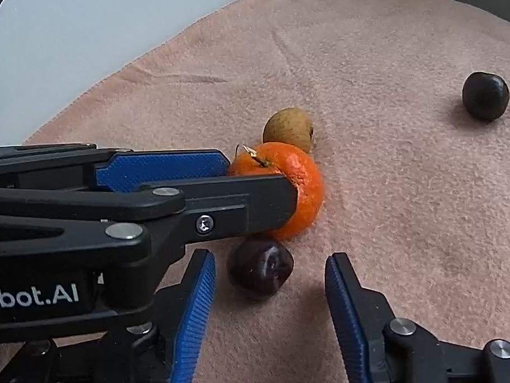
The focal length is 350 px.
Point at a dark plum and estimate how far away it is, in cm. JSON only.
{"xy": [260, 268], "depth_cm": 11.9}
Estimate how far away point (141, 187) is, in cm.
8.8
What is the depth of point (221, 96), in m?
0.216
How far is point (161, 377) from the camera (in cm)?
6.2
